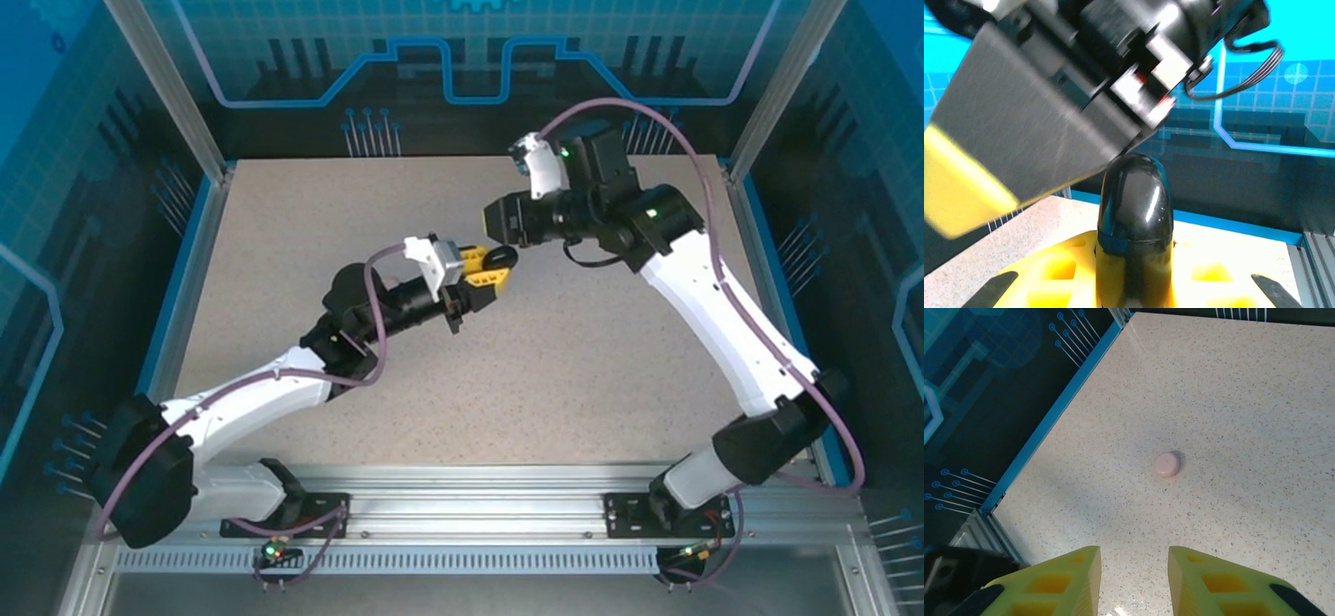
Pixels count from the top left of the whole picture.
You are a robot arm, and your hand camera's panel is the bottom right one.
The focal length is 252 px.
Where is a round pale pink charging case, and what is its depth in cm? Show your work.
Location: (1167, 464)
Edge pixels: (1158, 456), (1176, 473)
Size in pixels = sqrt((1176 - 1158)**2 + (473 - 456)**2) = 25 px
Actual size ~ 4.7 cm
Depth = focal length * actual size / size in pixels = 252 * 4.7 / 25 = 47.4 cm
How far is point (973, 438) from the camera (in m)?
0.641
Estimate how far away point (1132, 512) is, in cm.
48.4
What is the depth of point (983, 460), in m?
0.684
